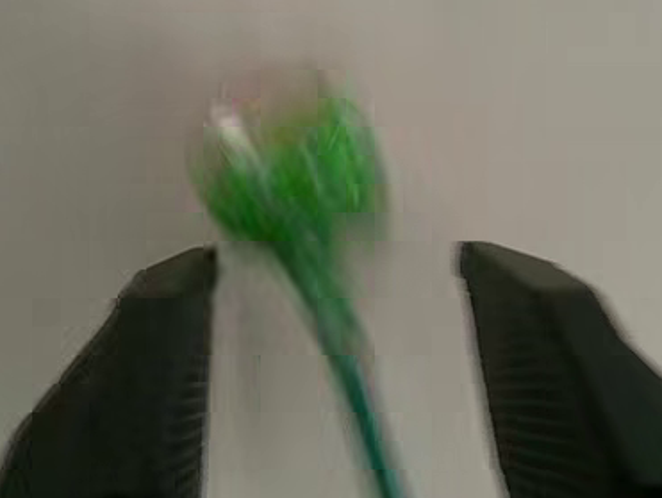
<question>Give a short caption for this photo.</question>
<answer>Blurry green object between gripper fingers</answer>
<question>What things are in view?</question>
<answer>A blurry green object with a long thin stem, two dark gripper fingers and a plain greyish surface are in view.</answer>
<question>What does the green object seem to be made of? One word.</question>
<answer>Plastic</answer>
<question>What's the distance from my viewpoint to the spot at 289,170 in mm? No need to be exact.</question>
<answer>96 mm</answer>
